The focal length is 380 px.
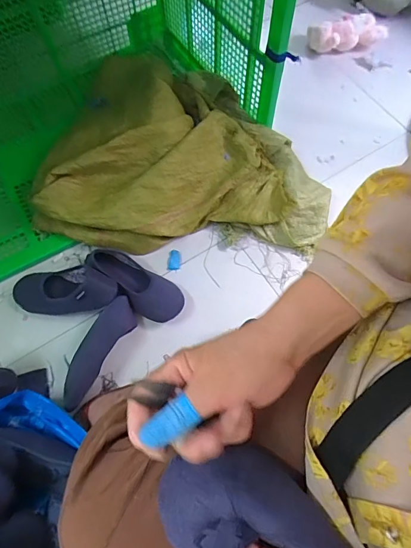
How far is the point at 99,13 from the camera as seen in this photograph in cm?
107.4

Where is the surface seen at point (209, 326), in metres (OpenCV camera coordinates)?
(0.010, 0.123, 0.893)

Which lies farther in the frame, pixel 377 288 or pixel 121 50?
pixel 121 50

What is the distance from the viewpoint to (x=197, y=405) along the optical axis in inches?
10.41

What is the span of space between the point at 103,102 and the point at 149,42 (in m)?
0.321

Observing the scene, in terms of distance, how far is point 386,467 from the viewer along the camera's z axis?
10.90 inches

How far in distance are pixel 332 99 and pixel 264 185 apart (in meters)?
0.433

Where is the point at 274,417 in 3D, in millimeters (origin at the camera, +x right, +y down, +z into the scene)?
(60, 126, 335)

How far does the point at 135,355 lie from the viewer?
0.842m

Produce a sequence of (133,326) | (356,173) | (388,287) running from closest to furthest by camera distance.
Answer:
(388,287), (133,326), (356,173)

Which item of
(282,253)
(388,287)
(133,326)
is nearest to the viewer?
(388,287)

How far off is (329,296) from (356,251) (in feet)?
0.132

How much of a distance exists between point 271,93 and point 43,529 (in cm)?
100.6

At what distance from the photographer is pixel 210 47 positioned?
103.1cm

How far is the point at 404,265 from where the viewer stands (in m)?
0.298

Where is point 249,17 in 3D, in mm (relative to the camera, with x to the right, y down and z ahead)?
(95, -555, 829)

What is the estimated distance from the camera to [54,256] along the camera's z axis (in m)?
0.944

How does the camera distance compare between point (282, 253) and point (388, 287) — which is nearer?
point (388, 287)

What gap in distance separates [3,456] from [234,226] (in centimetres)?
67.4

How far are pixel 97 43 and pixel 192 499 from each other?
4.065 ft

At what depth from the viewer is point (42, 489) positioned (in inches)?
28.78

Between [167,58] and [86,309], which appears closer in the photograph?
[86,309]

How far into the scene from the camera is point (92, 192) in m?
0.897
